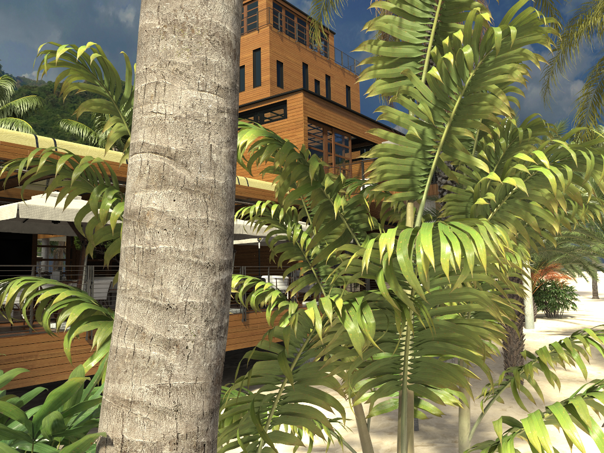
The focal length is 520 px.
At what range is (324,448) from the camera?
7656mm

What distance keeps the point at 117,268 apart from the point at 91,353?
39.6 feet

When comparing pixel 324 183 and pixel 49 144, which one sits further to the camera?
pixel 49 144

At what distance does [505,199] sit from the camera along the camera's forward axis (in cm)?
345

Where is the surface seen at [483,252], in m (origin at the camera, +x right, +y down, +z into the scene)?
(0.66, 0.13, 1.91)

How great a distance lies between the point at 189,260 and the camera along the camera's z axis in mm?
1741

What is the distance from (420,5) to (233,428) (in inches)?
114

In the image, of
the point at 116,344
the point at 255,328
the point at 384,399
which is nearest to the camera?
the point at 116,344

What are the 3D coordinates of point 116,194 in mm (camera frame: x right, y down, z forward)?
(-1079, -125, 3041)

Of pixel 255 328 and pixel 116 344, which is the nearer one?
pixel 116 344

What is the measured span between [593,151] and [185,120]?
2715 mm

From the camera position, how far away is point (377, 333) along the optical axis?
2.91 metres

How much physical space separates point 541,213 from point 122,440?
294 cm

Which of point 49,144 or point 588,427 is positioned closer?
point 588,427

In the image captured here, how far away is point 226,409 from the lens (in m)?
4.43

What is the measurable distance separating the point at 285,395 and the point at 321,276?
235cm

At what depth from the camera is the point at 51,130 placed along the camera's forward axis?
3655 centimetres

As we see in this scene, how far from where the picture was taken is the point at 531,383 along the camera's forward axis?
5341 mm

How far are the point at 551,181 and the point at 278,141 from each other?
164 centimetres

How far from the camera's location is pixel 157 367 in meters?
1.70

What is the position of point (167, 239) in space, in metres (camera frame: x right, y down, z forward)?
(-0.45, 0.08, 1.73)

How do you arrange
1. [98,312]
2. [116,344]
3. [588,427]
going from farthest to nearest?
1. [98,312]
2. [588,427]
3. [116,344]

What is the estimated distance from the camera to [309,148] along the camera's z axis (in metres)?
18.1
